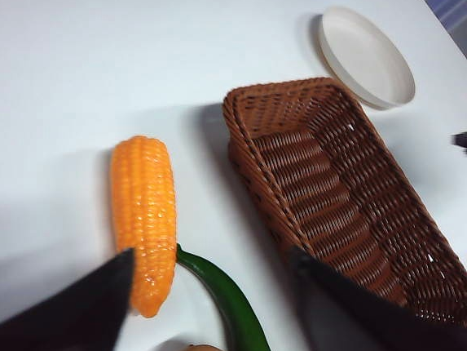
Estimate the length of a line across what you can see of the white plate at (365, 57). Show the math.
Physical span ≈ 20.1 cm
Opposite edges: (318, 18), (409, 101)
Span in the image = √((409 − 318)² + (101 − 18)²) = 123 px
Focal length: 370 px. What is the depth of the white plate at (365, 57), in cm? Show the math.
Distance from the camera = focal length × physical span / span in the image = 370 × 20.1 / 123 = 60.5 cm
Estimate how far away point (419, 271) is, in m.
0.386
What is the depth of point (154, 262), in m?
0.246
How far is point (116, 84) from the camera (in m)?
0.368
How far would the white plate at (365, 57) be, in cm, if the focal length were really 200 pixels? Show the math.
Distance from the camera = focal length × physical span / span in the image = 200 × 20.1 / 123 = 32.7 cm
